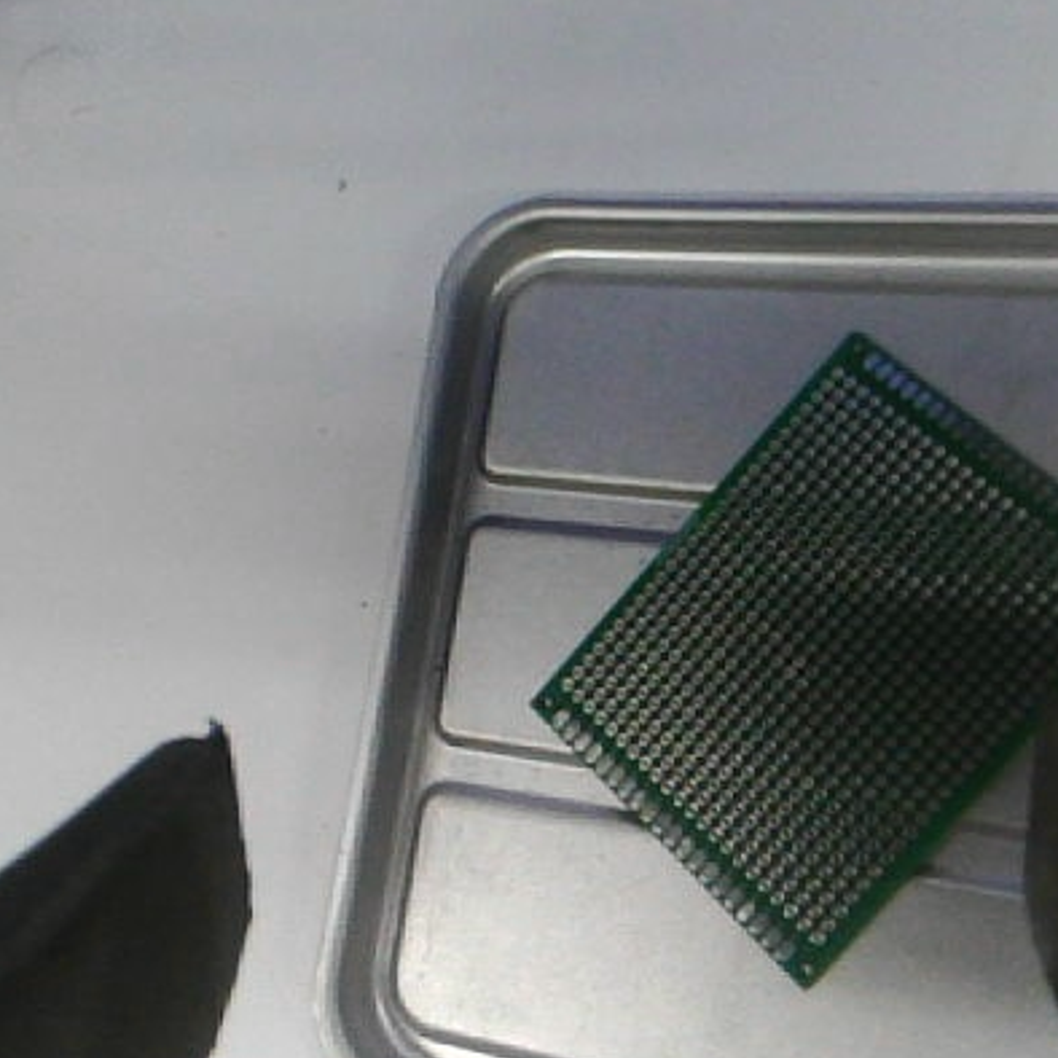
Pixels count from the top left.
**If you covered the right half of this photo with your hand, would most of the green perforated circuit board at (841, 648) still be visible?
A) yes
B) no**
B

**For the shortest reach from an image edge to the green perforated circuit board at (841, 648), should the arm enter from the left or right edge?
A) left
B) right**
B

